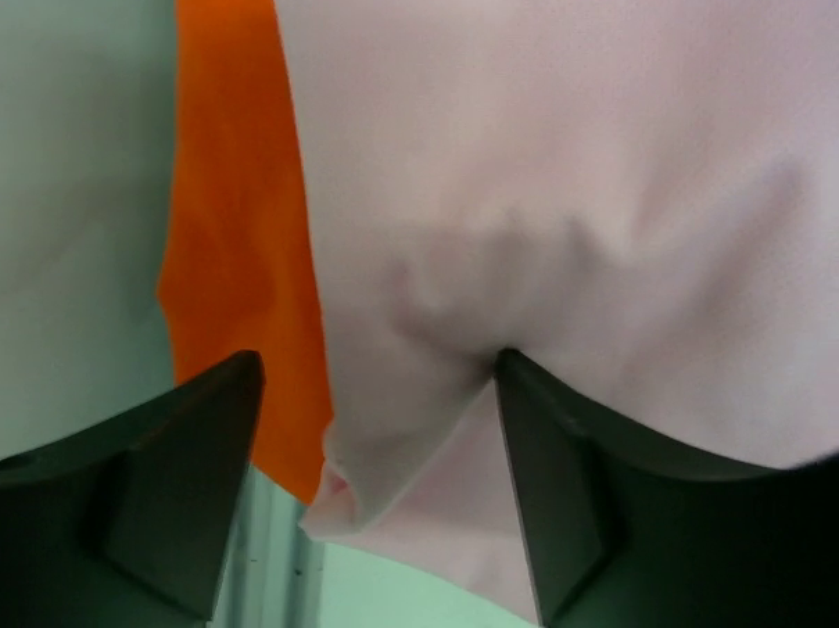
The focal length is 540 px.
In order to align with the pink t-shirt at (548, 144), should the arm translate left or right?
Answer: right
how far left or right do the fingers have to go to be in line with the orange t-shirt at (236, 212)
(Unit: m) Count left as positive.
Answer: 0.041
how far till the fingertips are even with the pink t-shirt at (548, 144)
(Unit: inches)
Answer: 1.1
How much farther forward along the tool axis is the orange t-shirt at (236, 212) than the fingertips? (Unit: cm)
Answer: 3.8
